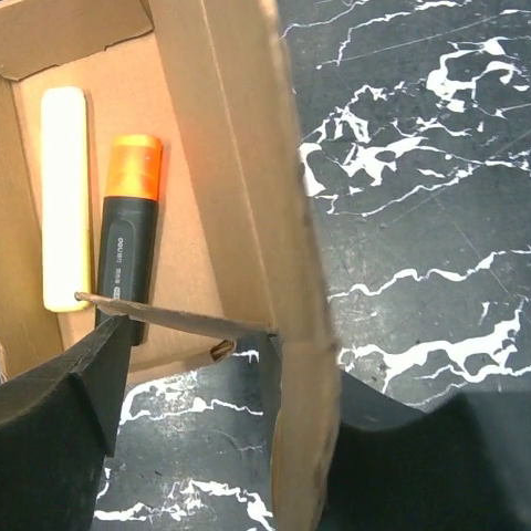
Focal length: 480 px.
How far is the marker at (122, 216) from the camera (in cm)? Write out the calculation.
True size: about 2.6 cm
Edges: (103, 215), (156, 220)
Apparent size = sqrt((156 - 103)^2 + (220 - 215)^2) = 53 px
Depth = focal length * true size / apparent size = 480 * 2.6 / 53 = 23.5 cm
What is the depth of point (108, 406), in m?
0.12
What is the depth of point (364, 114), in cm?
24.0
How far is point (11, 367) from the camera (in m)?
0.21
